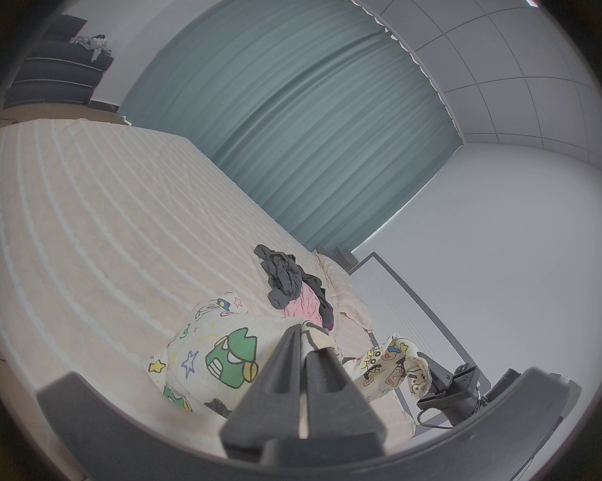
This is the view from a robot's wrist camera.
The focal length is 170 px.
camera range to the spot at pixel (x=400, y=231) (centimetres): 157
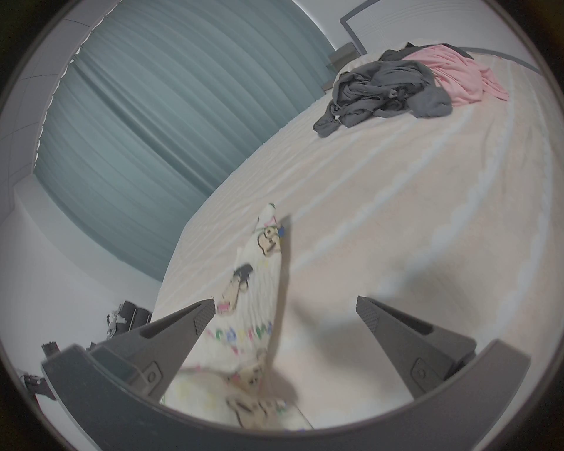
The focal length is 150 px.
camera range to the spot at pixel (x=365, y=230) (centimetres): 14
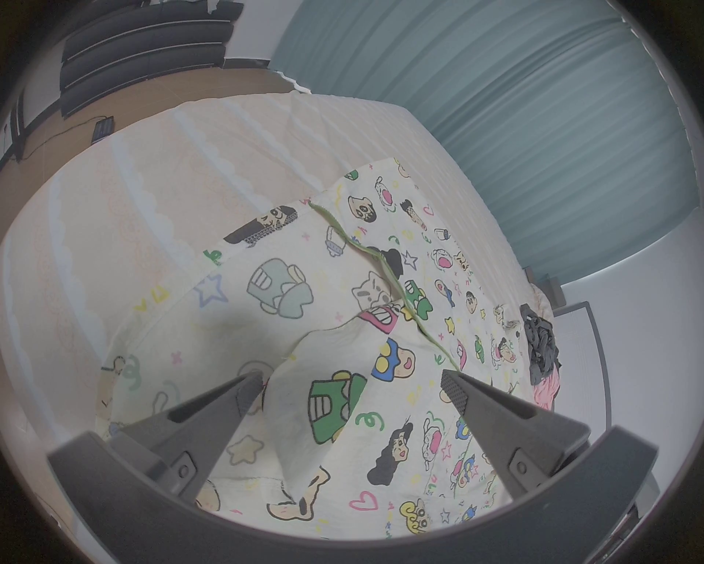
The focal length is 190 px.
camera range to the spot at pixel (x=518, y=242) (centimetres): 125
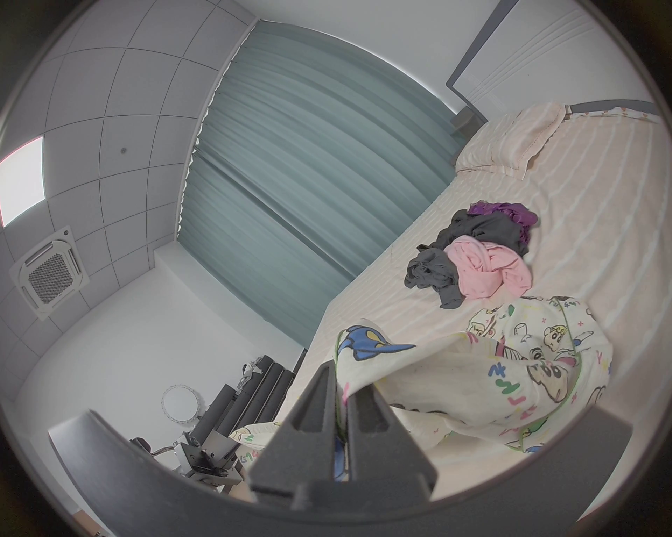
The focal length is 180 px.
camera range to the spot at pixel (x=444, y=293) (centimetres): 45
